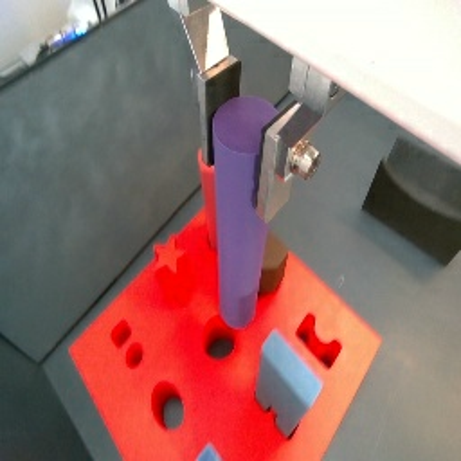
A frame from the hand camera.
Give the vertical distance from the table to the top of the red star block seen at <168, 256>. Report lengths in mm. It reaches 101 millimetres.
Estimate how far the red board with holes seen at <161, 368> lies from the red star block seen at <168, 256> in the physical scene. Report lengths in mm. Around 85 millimetres, point to point.
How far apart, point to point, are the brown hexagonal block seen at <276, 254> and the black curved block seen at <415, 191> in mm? Around 284 millimetres.
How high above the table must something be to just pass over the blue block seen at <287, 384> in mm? Its top is 150 millimetres up.
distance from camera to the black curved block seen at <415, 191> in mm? Around 420 millimetres.
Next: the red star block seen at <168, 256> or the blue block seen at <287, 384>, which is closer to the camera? It's the blue block.
